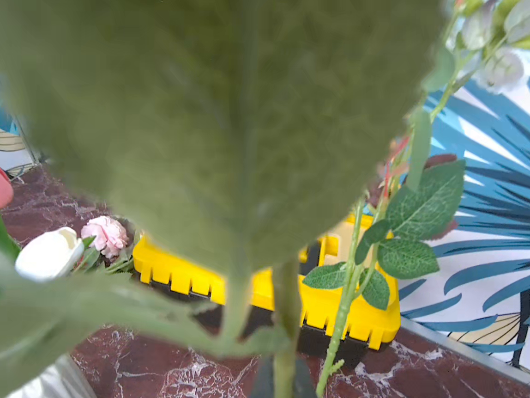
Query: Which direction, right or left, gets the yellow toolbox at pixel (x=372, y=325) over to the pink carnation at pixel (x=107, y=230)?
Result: left
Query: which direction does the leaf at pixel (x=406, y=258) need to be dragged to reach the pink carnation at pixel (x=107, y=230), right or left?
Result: left
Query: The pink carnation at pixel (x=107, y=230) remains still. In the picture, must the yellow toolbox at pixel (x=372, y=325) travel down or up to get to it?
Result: up
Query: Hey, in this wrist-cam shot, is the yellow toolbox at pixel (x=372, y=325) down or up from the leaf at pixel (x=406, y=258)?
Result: down
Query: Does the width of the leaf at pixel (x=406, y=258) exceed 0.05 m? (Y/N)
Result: N
